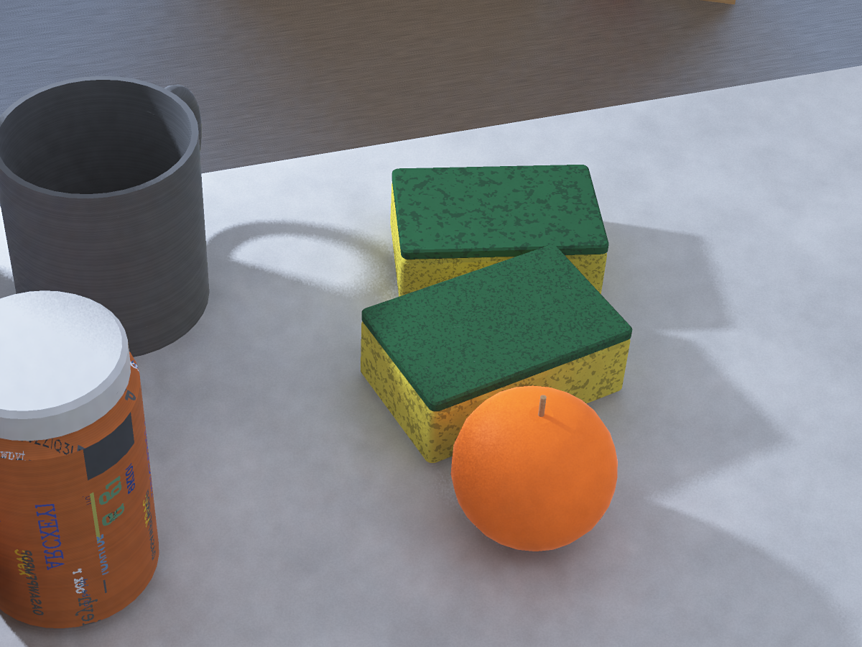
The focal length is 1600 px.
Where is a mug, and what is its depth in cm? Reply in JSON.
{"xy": [116, 231], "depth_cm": 69.6}
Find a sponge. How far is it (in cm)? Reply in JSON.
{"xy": [492, 220], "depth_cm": 77.9}
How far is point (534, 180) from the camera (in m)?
0.804
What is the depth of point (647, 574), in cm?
66.8
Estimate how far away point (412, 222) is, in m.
0.775
